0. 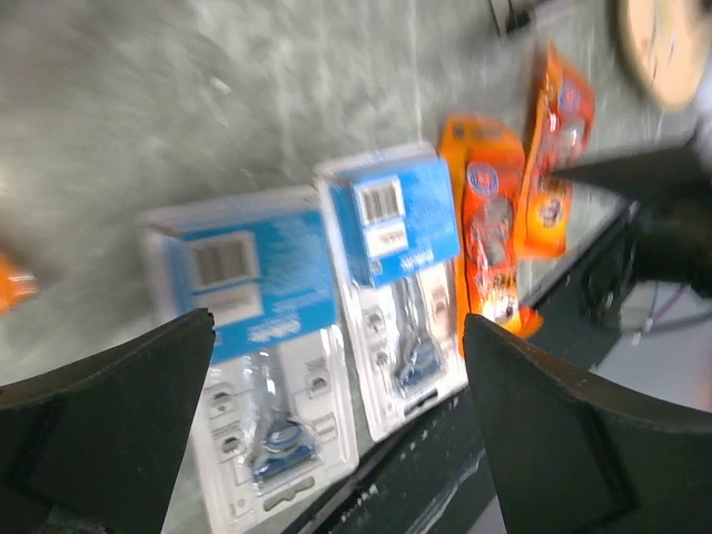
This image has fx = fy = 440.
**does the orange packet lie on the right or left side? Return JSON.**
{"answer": "right"}

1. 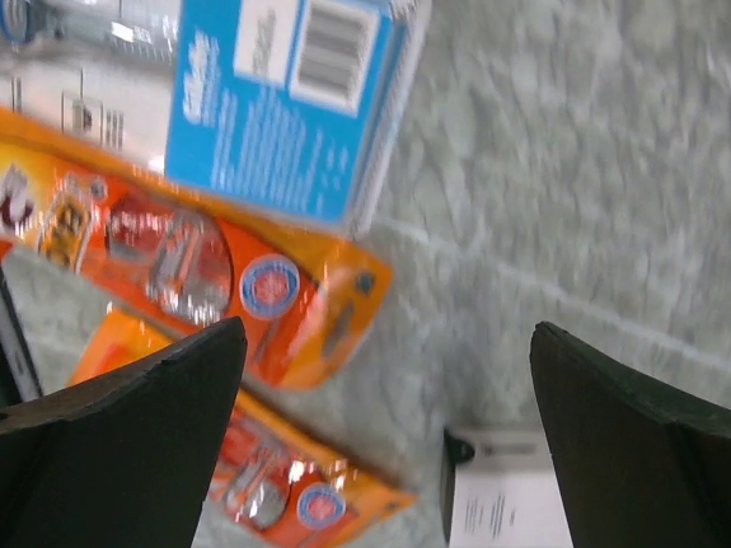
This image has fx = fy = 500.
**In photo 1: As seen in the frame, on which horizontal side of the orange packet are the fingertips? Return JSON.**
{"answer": "right"}

